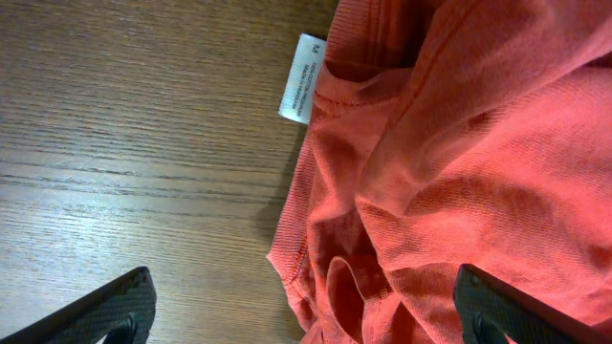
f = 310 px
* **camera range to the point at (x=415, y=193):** 10.4 cm.
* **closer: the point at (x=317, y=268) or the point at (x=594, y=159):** The point at (x=594, y=159).
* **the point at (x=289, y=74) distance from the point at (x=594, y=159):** 11.3 cm.
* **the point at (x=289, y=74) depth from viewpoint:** 12.4 cm.
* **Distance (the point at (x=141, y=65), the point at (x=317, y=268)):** 11.4 cm.
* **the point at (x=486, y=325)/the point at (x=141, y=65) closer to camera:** The point at (x=486, y=325).
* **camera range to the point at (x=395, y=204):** 10.7 cm.
